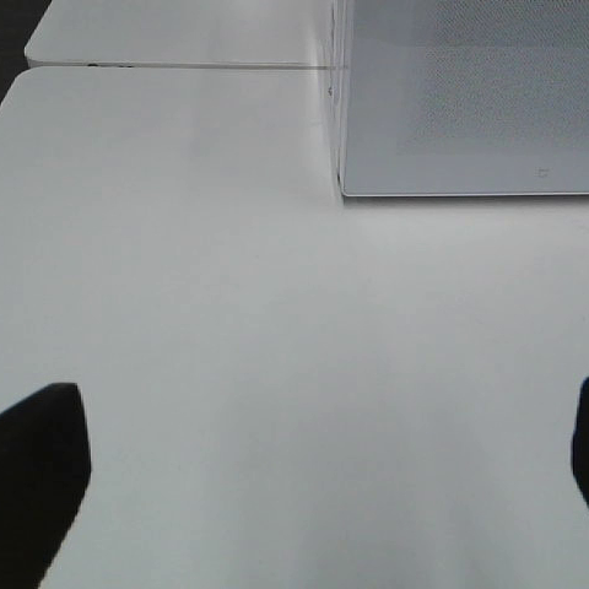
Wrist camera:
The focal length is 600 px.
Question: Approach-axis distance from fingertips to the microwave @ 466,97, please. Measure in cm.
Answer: Measured along the approach axis, the fingertips are short of the microwave @ 466,97 by 36.7 cm.

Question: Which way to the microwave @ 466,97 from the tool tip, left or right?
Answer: The microwave @ 466,97 is positioned to the gripper's right.

